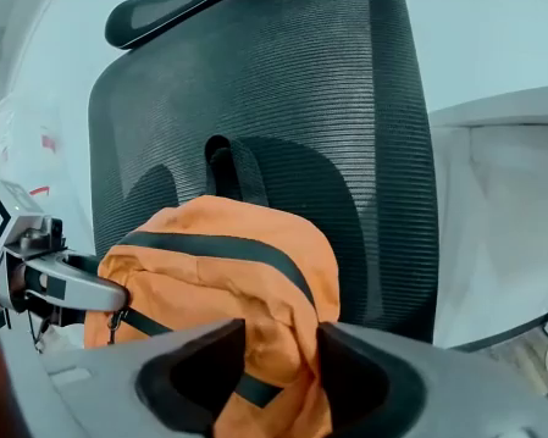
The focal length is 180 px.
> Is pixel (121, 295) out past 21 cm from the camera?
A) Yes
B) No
B) No
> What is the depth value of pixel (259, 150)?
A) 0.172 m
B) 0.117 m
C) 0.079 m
A) 0.172 m
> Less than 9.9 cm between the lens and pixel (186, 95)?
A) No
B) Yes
A) No
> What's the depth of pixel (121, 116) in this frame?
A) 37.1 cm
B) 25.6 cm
B) 25.6 cm
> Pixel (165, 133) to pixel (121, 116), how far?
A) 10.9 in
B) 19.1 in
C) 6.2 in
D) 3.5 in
C) 6.2 in
